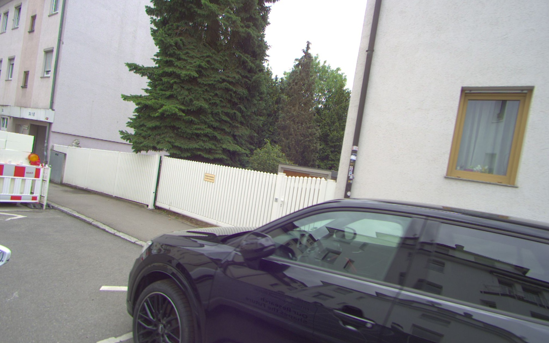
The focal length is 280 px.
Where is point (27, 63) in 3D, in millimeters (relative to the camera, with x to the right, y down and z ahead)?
(-12749, -5365, 14786)

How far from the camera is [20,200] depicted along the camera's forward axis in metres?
6.99

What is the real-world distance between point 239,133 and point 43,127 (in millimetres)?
11155

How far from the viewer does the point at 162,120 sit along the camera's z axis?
29.8 feet

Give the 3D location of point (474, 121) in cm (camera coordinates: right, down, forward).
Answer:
(318, -77, 450)

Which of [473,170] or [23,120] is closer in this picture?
[473,170]

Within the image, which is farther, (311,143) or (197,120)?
(311,143)

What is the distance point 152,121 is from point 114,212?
3.04m

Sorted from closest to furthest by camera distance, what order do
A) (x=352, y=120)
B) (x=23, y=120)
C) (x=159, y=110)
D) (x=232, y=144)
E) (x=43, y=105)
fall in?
(x=352, y=120) → (x=159, y=110) → (x=232, y=144) → (x=43, y=105) → (x=23, y=120)

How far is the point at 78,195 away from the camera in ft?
31.6

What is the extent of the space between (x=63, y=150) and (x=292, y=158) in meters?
12.2

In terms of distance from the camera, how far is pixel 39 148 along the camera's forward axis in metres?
14.7

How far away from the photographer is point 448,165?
14.4 ft

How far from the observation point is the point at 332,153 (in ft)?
92.5

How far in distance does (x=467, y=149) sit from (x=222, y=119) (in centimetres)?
716

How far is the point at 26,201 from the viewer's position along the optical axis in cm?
718

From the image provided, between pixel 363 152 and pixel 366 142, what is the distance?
17 centimetres

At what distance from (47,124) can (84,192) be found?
4.54 meters

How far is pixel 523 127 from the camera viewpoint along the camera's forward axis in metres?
4.01

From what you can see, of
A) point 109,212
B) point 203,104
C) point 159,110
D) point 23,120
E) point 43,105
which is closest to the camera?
point 109,212

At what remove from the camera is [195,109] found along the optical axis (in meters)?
9.00

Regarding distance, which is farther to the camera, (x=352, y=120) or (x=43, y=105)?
(x=43, y=105)

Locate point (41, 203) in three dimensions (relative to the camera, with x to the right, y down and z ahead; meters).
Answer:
(-6.07, 0.80, 7.35)
